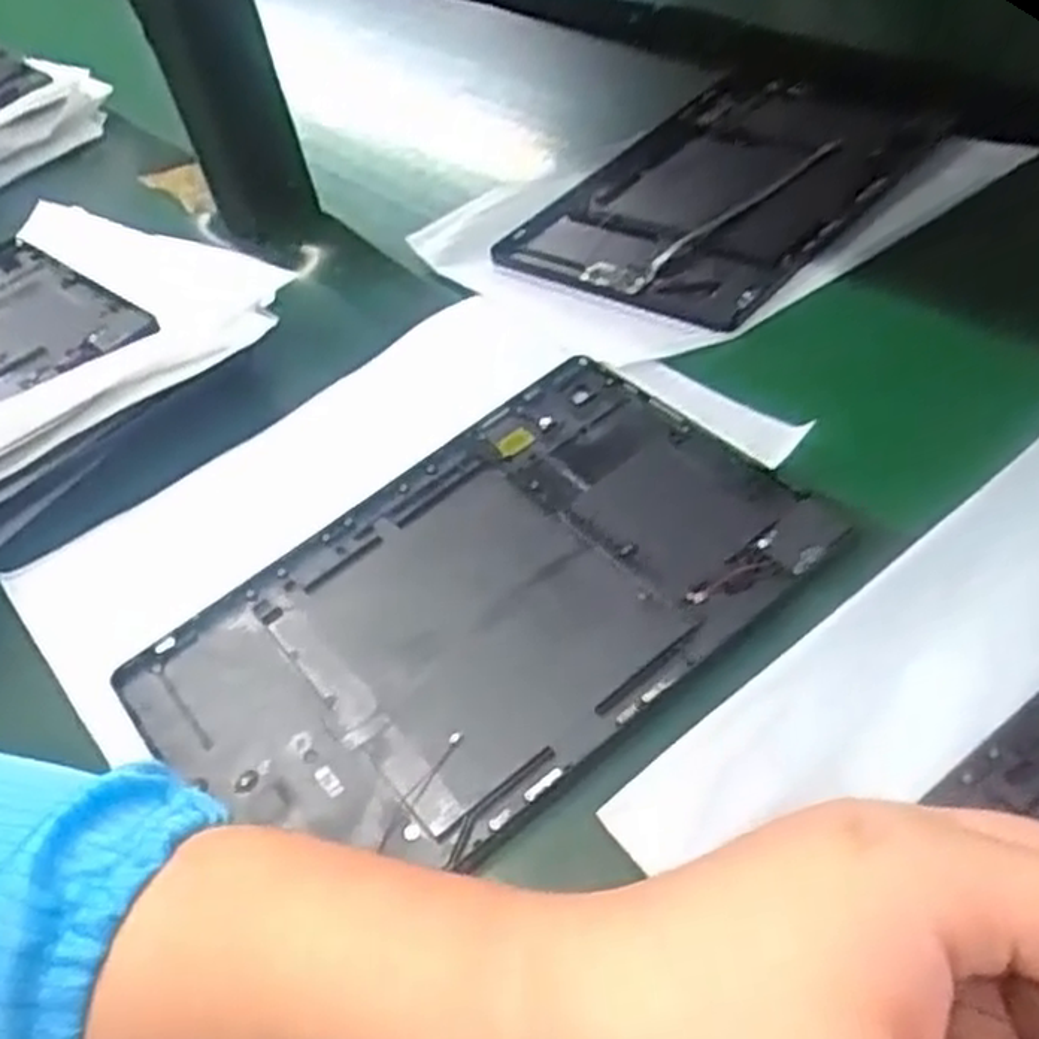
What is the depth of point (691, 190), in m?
0.580
